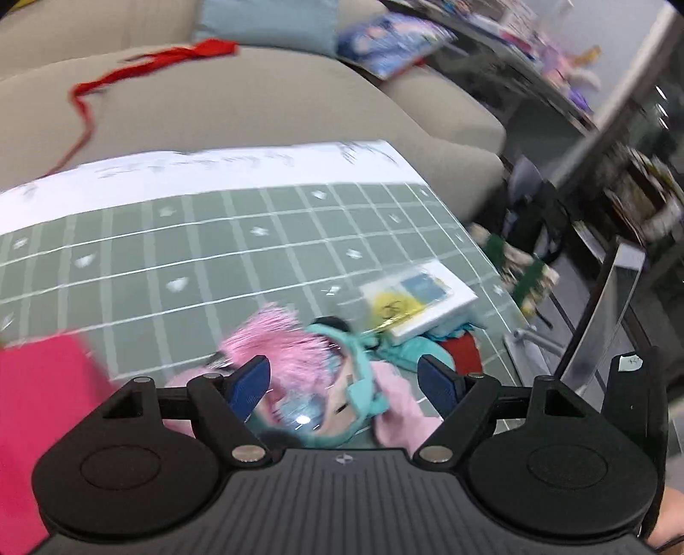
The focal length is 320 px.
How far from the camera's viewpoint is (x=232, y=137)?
0.41 meters

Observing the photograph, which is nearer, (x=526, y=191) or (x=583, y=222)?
(x=526, y=191)

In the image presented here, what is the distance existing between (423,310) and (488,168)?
69.2 centimetres

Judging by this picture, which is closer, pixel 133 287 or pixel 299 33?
pixel 133 287

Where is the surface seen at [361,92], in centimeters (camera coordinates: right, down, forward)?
(4.4, -46.5, 67.1)

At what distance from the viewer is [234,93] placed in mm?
472

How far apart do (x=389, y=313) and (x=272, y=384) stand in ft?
0.36

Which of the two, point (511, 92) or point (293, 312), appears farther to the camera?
point (511, 92)

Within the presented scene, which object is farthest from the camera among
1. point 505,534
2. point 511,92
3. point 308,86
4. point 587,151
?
point 587,151

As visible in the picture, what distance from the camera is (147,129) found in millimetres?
364

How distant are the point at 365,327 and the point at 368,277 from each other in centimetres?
8.9

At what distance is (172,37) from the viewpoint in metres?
0.61

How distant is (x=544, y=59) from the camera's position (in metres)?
1.16

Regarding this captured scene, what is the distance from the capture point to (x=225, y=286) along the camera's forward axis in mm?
265

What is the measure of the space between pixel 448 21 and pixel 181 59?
2.858 ft

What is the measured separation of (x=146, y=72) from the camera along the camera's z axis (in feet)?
1.40

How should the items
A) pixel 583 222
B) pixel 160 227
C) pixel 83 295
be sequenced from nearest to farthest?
pixel 83 295
pixel 160 227
pixel 583 222

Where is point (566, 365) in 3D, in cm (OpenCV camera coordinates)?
(20.3, 7.3, 23.3)

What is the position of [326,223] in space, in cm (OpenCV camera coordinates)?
(-1.9, -6.9, 35.5)

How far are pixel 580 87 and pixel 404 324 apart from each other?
196.6 cm

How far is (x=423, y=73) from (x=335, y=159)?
0.64 m

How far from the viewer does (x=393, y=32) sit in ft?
2.36

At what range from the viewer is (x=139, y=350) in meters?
0.21
